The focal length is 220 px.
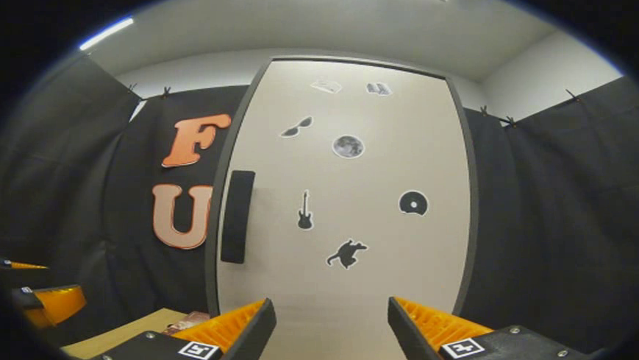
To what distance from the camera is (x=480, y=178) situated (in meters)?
0.750

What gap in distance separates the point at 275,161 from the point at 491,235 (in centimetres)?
87.8

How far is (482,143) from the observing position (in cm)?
79.8

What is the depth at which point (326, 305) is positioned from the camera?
26.3cm

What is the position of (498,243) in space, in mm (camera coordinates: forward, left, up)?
(654, -746, -247)

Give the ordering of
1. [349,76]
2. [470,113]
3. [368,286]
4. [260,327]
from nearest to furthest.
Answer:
1. [260,327]
2. [368,286]
3. [349,76]
4. [470,113]

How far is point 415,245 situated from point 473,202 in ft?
0.437

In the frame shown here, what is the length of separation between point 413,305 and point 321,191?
21.8cm

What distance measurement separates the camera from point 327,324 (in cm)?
25.4

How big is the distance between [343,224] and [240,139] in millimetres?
221

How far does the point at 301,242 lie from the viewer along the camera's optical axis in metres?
0.290

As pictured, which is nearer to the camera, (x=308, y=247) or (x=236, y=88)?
(x=308, y=247)

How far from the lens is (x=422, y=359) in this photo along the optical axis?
0.191ft

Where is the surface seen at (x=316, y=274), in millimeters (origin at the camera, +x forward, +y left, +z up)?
(277, 5, -143)

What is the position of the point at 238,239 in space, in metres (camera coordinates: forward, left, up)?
(0.282, 0.112, -0.088)

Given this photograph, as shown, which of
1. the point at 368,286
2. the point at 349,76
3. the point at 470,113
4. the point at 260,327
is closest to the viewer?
the point at 260,327

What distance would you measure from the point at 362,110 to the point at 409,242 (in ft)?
0.806

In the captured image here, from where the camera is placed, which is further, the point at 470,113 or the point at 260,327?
the point at 470,113

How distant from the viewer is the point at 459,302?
0.248 meters

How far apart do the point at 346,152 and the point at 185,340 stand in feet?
1.023

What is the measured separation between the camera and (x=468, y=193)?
29.8 cm

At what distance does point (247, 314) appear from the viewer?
4.41 inches
